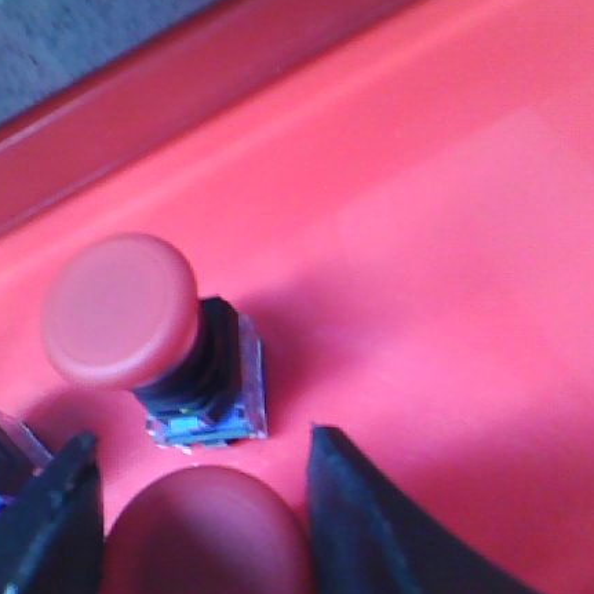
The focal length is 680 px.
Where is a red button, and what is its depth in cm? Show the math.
Location: (120, 314)
Edge pixels: (44, 311), (197, 311)
Span in pixels = 197 - 44 = 153 px
Physical span: about 3.6 cm
Depth = focal length * physical span / span in pixels = 680 * 3.6 / 153 = 16.0 cm
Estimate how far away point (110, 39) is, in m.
0.21
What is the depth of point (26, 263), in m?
0.27
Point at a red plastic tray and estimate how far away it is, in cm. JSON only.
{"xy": [418, 207], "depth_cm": 22.2}
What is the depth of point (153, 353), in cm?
14.4
